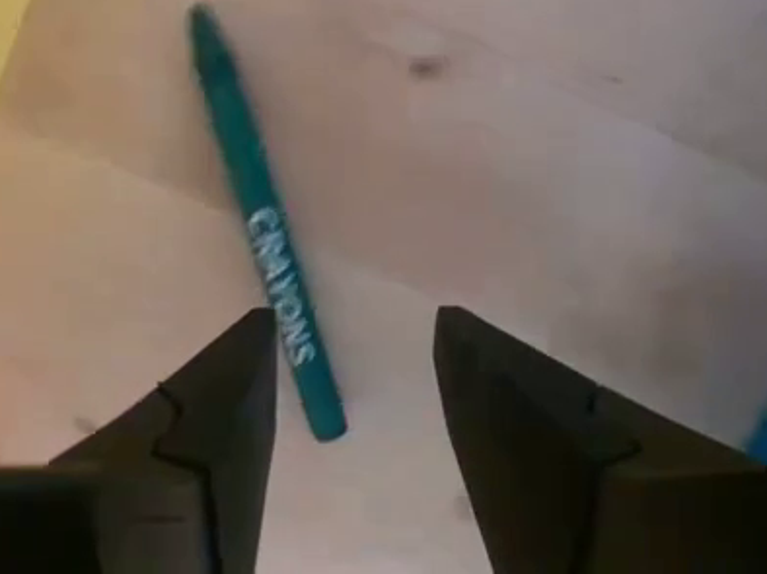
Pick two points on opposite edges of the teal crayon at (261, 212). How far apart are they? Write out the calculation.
Real size ≈ 9.0 cm
Endpoints: (196, 7), (334, 438)
Size in the image = sqrt((334 - 196)^2 + (438 - 7)^2) = 453 px
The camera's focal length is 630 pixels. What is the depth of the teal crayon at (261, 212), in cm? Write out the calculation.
Depth = focal length * real size / size in the image = 630 * 9.0 / 453 = 12.5 cm
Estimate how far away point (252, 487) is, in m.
0.08
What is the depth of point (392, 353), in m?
0.13
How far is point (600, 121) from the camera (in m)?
0.12
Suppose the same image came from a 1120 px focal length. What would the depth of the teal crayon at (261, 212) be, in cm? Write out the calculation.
Depth = focal length * real size / size in the image = 1120 * 9.0 / 453 = 22.3 cm
